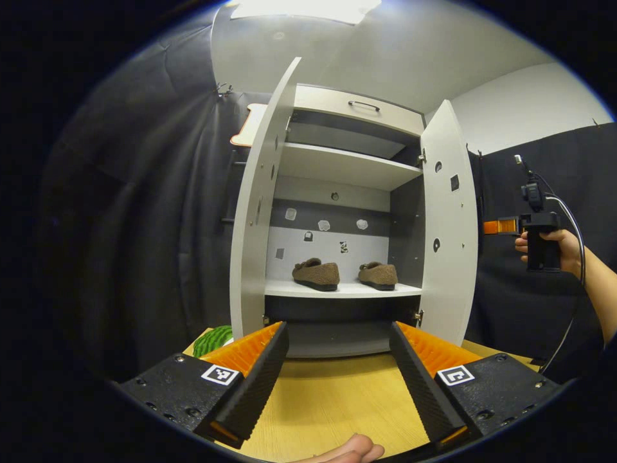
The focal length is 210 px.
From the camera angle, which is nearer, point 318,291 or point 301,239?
point 318,291

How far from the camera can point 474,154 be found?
87.5 centimetres

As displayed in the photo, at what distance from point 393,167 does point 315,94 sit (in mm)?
390

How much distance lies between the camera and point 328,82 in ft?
4.85

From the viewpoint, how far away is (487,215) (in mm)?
778

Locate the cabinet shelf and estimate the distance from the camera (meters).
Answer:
(340, 290), 0.532 meters

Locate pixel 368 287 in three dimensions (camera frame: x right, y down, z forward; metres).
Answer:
(0.184, 0.198, 0.600)

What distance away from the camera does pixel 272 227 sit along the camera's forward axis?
0.75m

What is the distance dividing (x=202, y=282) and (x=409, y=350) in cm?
84.9

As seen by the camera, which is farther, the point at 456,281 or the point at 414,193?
the point at 414,193

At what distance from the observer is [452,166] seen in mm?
392

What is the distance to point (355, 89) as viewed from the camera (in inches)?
59.56

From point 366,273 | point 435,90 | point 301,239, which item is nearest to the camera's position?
point 366,273

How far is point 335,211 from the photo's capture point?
776 mm

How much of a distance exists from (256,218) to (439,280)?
44.9 centimetres

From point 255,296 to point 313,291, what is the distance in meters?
0.20

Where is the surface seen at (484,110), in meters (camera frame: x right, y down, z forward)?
(1.386, -1.185, 0.916)

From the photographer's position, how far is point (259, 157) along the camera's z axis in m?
0.26
